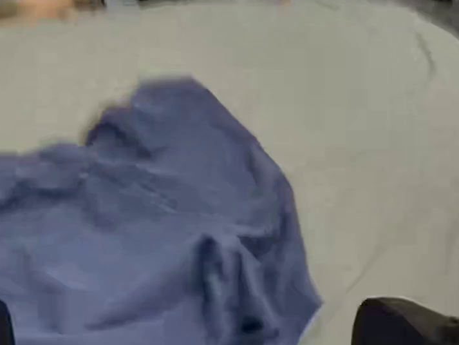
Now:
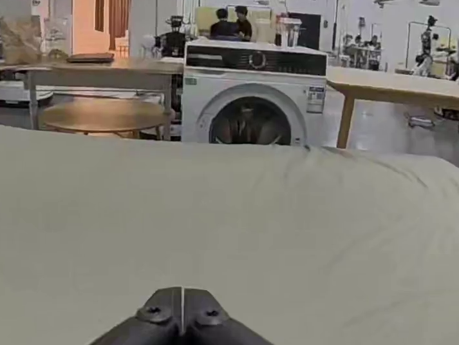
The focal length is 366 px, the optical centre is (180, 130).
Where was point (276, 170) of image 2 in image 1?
[192, 22]
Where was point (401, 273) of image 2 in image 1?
[335, 125]
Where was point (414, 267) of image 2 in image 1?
[354, 118]
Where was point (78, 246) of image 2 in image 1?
out of view
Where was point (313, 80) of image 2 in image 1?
out of view
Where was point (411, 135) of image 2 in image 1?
out of view
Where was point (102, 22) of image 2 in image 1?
out of view
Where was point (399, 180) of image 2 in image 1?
[341, 22]
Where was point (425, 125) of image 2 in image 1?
out of view
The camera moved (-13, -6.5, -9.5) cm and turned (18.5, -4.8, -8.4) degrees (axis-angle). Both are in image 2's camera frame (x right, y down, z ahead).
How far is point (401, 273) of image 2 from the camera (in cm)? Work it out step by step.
Same point in image 1: (335, 125)
Lens distortion: too large to triangulate
Estimated depth: about 46.9 cm
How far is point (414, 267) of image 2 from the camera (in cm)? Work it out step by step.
Same point in image 1: (354, 118)
Lens distortion: too large to triangulate
Estimated depth: about 47.9 cm
